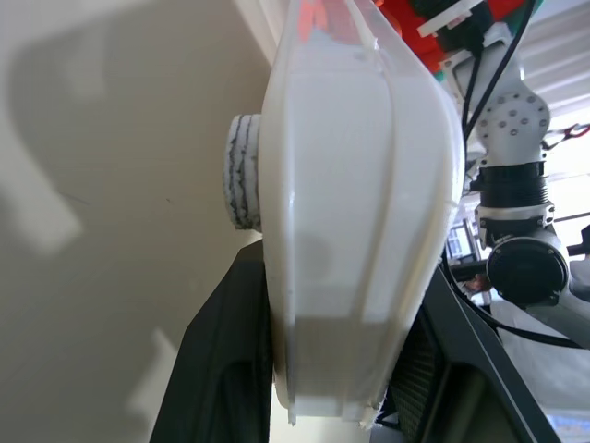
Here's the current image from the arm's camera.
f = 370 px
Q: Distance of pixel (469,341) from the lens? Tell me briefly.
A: Roughly 6 cm from the viewpoint.
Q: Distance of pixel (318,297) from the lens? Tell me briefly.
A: Roughly 6 cm from the viewpoint.
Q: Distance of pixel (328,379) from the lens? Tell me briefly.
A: Roughly 7 cm from the viewpoint.
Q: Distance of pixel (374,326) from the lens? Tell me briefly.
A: Roughly 6 cm from the viewpoint.
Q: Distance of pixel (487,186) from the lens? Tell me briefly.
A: Roughly 33 cm from the viewpoint.
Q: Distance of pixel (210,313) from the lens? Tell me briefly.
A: Roughly 6 cm from the viewpoint.
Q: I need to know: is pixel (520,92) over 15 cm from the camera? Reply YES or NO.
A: YES.
